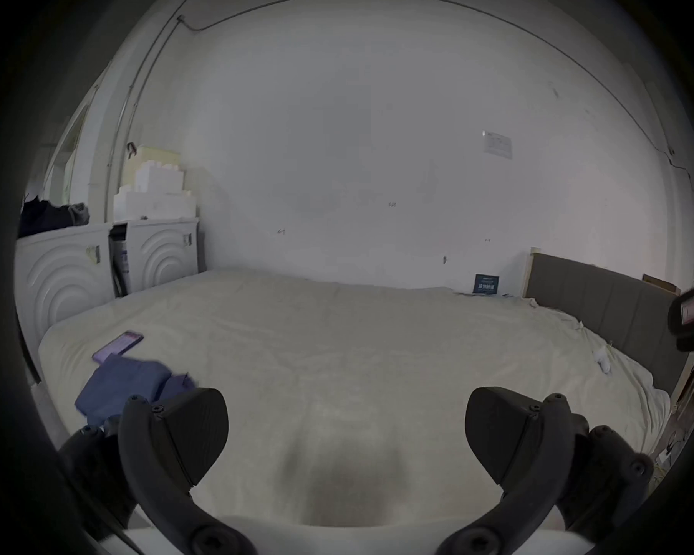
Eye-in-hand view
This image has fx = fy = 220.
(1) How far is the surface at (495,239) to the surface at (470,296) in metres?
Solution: 0.423m
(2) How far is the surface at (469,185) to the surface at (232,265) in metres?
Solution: 1.578m
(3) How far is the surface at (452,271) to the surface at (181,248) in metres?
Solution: 1.630m
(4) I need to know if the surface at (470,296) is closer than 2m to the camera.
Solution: yes
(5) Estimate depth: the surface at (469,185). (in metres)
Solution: 1.069m
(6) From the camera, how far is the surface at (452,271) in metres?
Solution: 1.184m
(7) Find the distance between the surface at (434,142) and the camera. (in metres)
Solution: 1.040m
